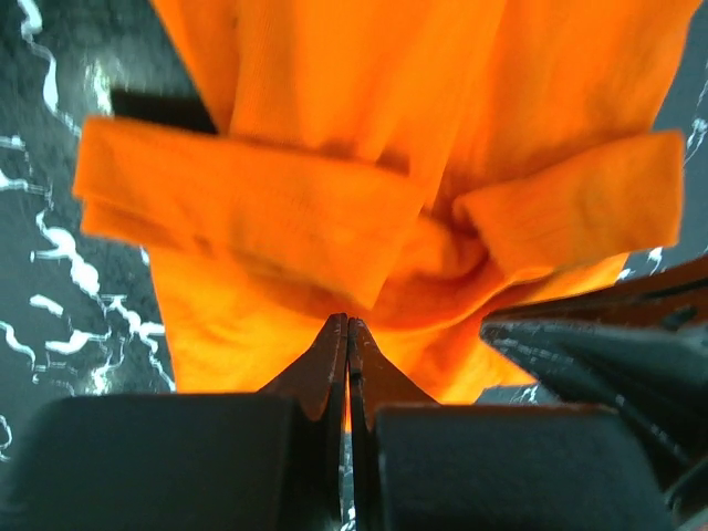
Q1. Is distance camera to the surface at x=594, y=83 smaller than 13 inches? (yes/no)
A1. Yes.

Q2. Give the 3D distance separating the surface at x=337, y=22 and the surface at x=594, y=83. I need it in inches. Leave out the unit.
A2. 3.9

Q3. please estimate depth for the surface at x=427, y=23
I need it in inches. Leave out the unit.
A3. 5.0

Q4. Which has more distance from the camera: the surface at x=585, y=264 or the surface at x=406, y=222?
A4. surface at x=585, y=264

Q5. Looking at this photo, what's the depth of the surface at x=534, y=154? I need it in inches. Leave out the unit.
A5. 6.4

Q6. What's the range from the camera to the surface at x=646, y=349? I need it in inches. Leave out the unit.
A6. 4.8

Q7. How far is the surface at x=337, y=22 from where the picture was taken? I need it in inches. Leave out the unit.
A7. 4.8

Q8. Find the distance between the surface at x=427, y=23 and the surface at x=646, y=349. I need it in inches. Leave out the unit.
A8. 4.5

